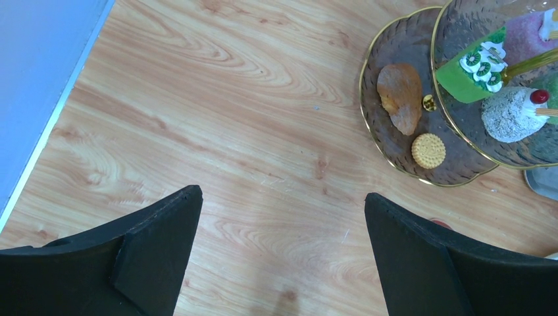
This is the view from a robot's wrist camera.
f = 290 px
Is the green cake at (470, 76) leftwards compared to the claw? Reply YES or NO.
NO
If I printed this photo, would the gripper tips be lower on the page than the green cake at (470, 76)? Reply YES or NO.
YES
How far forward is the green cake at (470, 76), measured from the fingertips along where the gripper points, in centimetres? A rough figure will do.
Approximately 14 cm
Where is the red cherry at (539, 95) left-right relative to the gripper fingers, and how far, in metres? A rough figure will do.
Right by 0.23 m
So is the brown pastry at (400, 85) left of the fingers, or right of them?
Right
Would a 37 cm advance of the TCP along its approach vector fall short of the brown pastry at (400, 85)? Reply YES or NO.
NO
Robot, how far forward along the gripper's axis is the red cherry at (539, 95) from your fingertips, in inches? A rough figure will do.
Approximately 5 in
